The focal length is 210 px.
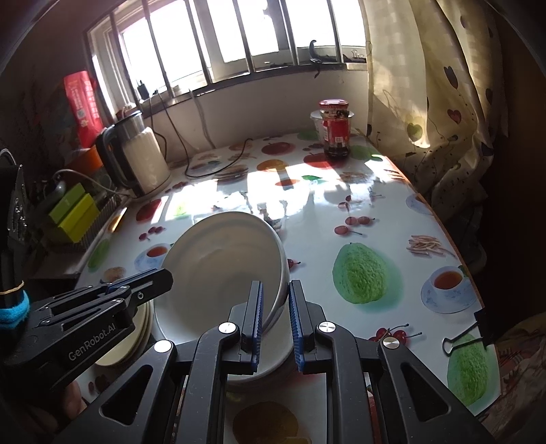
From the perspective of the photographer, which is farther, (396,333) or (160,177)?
(160,177)

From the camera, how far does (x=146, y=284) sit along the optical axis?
0.131m

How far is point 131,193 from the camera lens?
1.660 feet

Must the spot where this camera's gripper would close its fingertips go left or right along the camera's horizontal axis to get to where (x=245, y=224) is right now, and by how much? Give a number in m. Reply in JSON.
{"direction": "left", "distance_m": 0.022}

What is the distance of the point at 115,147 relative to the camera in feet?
1.258

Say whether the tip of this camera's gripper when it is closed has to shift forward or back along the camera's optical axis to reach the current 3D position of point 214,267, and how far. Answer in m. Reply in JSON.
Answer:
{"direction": "forward", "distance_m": 0.040}

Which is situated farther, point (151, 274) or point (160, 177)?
point (160, 177)

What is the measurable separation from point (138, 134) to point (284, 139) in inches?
16.84

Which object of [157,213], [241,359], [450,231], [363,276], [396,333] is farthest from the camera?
[450,231]

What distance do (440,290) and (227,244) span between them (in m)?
0.256

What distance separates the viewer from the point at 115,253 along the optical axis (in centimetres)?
37.1

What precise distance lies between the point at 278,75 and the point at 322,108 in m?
0.261

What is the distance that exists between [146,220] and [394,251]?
49.8cm

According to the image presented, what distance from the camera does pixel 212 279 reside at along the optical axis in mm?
166

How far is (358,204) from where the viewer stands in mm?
333

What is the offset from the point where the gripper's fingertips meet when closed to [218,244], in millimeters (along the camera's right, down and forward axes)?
(-46, -26, 41)

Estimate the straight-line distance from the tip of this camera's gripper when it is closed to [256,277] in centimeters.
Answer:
2.8

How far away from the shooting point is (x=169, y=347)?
2.47 inches

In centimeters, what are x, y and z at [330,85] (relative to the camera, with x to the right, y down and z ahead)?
(18.1, -46.1, 52.5)

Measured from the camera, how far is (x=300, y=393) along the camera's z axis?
160 mm

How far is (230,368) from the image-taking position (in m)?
0.064

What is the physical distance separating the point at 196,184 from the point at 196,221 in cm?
15.3

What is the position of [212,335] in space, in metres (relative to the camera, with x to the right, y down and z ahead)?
(-0.024, 0.040, 0.073)

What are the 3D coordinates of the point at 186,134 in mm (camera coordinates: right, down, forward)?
(-301, -341, 630)

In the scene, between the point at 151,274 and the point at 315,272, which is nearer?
the point at 151,274

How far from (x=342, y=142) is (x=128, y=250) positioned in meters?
0.526

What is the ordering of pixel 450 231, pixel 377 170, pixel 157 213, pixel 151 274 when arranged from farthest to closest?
1. pixel 450 231
2. pixel 157 213
3. pixel 377 170
4. pixel 151 274
